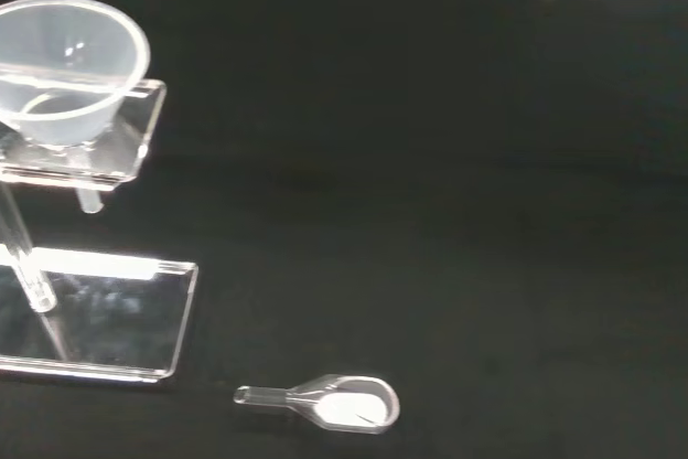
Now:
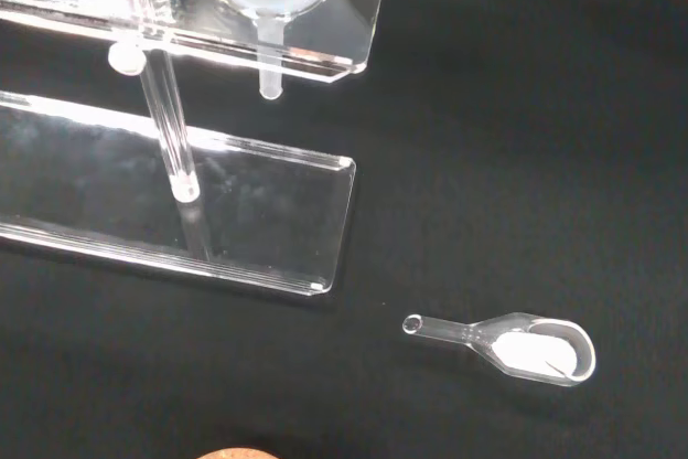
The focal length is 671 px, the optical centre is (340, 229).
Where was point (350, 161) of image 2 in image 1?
[192, 265]
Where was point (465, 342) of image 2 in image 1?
[288, 405]
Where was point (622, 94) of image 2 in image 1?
[421, 193]
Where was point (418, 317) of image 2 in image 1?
[247, 388]
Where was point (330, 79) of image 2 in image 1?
[111, 188]
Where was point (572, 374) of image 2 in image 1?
[382, 423]
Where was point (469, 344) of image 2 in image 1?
[291, 407]
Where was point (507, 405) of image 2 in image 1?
[327, 455]
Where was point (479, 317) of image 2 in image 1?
[299, 382]
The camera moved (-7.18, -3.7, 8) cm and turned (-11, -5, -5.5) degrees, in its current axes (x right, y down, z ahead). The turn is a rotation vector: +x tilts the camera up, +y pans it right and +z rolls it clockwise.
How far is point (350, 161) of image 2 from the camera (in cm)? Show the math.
Same point in image 1: (192, 265)
Lens distortion: small
Corrected for the turn = (192, 265) rotated by (11, 5, 5.5) degrees = (255, 125)
Parallax in x = 255 − 350 = -95 px
Pixels from centre = 255 − 340 = -85 px
Depth = (focal length × move right − pixels from centre × move ahead) / parallax = (671 × (-7.18) − (-85) × 8) / (-95) = (-4817.78 − (-680)) / (-95) = -4137.78 / (-95) = 43.6 cm
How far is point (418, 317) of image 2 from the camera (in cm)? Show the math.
Same point in image 1: (247, 388)
Lens distortion: small
Corrected for the turn = (247, 388) rotated by (11, 5, 5.5) degrees = (300, 249)
Parallax in x = 300 − 418 = -118 px
Pixels from centre = 300 − 340 = -40 px
Depth = (focal length × move right − pixels from centre × move ahead) / parallax = (671 × (-7.18) − (-40) × 8) / (-118) = (-4817.78 − (-320)) / (-118) = -4497.78 / (-118) = 38.1 cm
